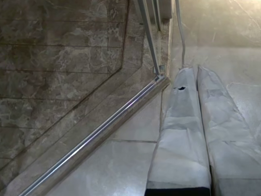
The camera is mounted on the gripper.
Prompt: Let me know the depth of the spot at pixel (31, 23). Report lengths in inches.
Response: 32.8 inches

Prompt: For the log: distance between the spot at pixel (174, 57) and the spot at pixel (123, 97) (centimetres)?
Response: 18.6 centimetres

